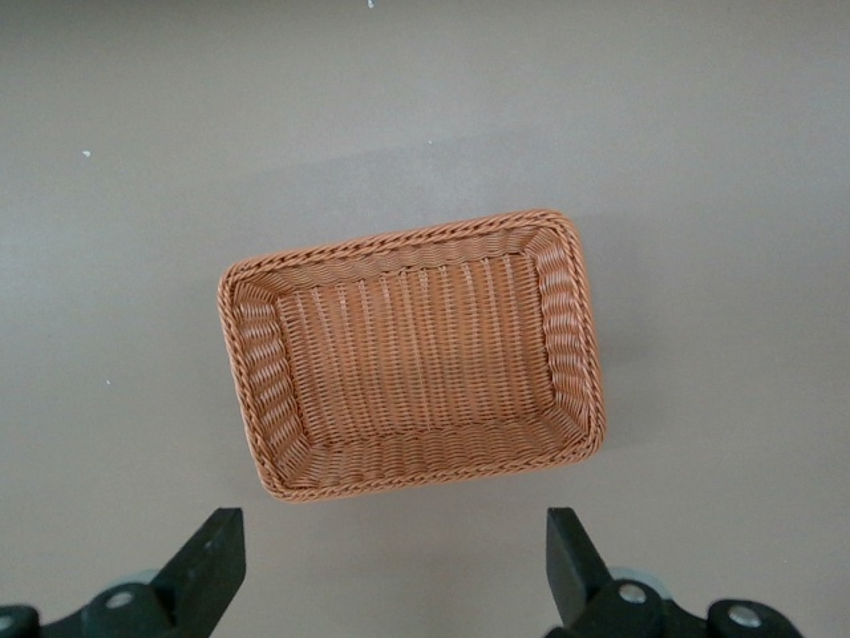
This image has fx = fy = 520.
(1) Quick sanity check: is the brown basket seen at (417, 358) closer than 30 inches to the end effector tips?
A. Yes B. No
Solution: A. Yes
